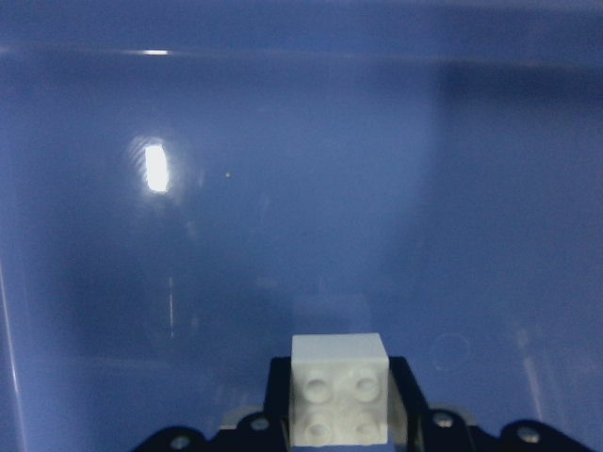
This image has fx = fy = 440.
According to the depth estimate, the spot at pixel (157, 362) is 6.7 inches from the camera.
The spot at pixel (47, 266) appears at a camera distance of 6.3 inches.
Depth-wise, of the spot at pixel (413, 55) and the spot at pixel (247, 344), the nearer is the spot at pixel (413, 55).
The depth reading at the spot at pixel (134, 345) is 6.6 inches.
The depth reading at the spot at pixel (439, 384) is 6.8 inches.
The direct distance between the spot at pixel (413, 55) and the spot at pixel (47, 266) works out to 5.8 inches.
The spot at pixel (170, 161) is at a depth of 5.9 inches.
